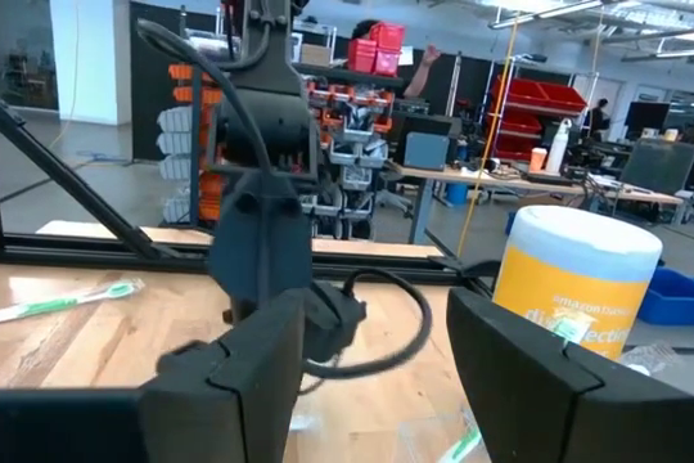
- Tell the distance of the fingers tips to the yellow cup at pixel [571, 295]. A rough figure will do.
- Around 0.26 m.
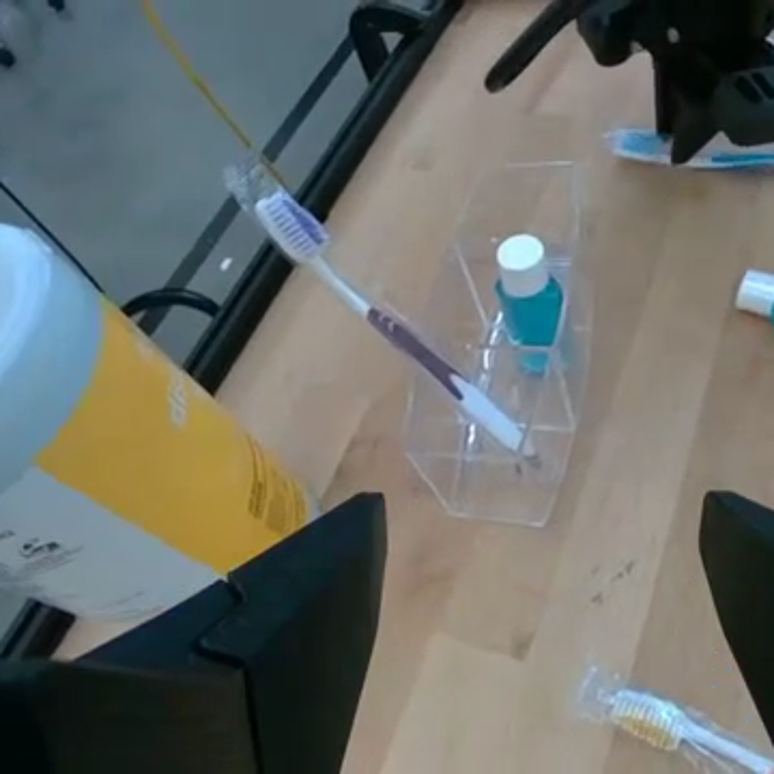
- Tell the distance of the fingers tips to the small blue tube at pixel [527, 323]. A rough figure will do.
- Around 0.25 m.
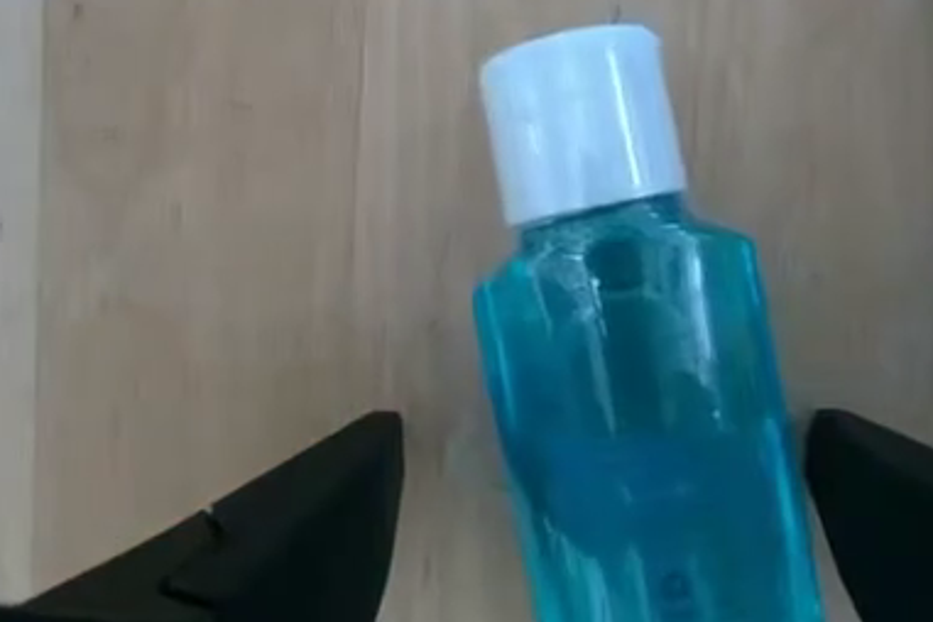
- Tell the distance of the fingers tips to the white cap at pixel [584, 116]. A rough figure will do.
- Around 0.04 m.
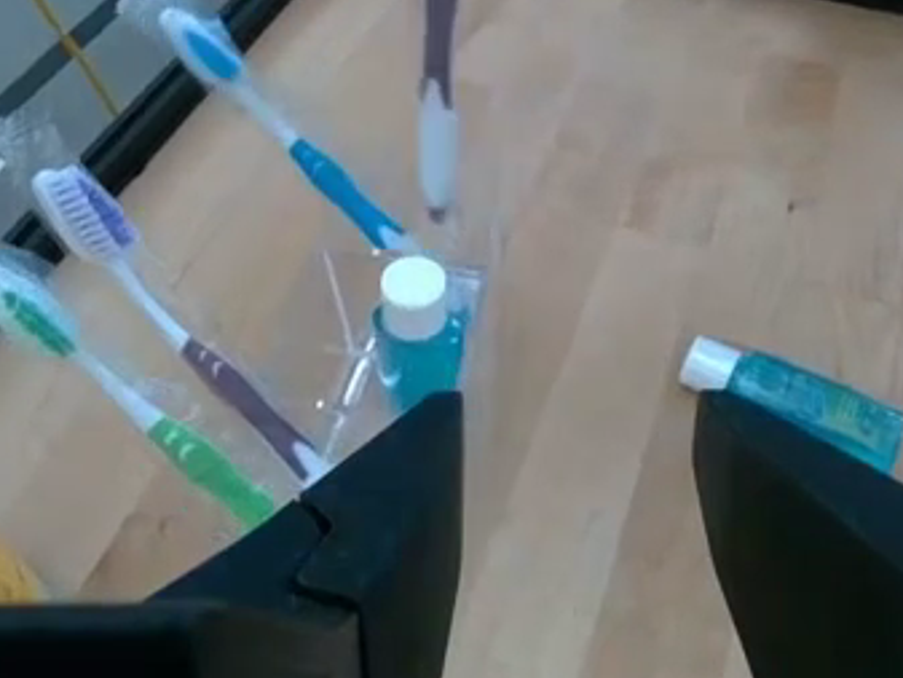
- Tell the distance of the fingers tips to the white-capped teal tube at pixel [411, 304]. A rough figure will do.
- Around 0.18 m.
